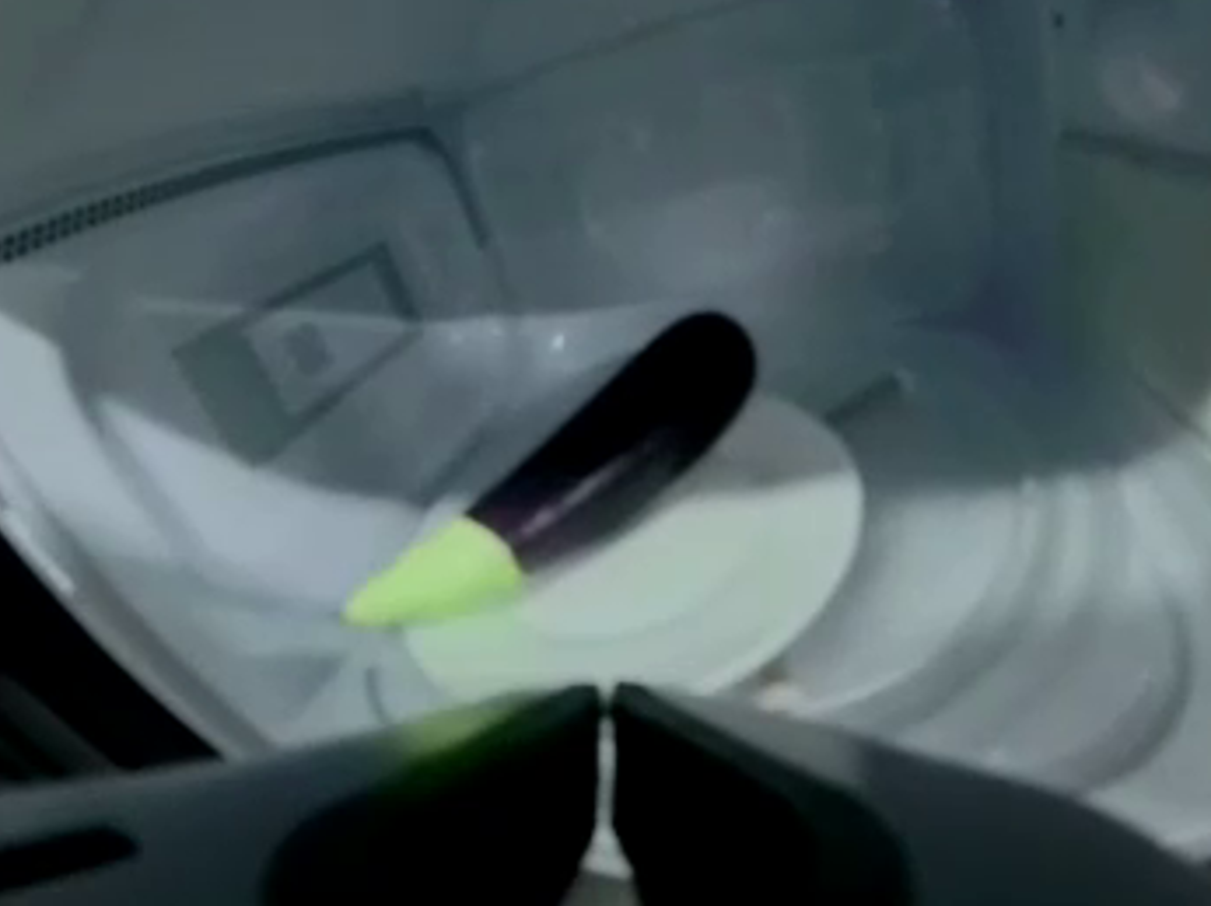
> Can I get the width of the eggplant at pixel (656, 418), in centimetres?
3.5
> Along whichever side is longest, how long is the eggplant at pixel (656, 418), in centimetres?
14.2
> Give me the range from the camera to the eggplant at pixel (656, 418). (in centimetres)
16.8
